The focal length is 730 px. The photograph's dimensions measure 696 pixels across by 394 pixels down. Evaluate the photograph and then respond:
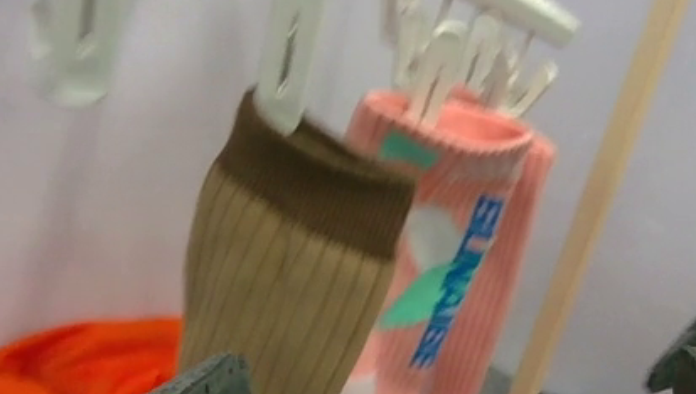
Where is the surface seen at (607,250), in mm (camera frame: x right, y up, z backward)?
(306, -61, -825)

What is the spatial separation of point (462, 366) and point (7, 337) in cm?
41.1

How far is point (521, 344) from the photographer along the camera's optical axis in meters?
0.897

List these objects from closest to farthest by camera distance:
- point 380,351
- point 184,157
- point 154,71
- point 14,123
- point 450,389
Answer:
1. point 380,351
2. point 450,389
3. point 14,123
4. point 154,71
5. point 184,157

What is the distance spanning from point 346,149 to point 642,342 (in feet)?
2.257

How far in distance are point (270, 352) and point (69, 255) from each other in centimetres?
43.0

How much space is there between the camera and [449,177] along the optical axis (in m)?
0.294

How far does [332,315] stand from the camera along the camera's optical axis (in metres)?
0.235

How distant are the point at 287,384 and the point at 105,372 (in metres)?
0.435

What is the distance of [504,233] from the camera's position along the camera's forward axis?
0.324 meters

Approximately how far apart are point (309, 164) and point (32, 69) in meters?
0.390

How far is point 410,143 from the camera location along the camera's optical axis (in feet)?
0.930

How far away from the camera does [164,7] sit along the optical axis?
0.614m

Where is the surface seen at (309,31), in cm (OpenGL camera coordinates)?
(-1.1, 5.0, -23.4)

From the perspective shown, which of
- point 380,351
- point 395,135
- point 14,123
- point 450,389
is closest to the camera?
point 395,135

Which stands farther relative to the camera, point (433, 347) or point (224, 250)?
point (433, 347)

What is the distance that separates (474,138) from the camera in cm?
30.0

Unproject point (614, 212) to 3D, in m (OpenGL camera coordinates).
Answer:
(0.311, -0.017, -0.818)

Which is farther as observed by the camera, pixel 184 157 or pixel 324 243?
pixel 184 157

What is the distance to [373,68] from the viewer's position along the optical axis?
31.79 inches

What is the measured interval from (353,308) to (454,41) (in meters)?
0.113

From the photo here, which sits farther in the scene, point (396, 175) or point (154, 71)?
point (154, 71)

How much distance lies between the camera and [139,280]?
0.682m
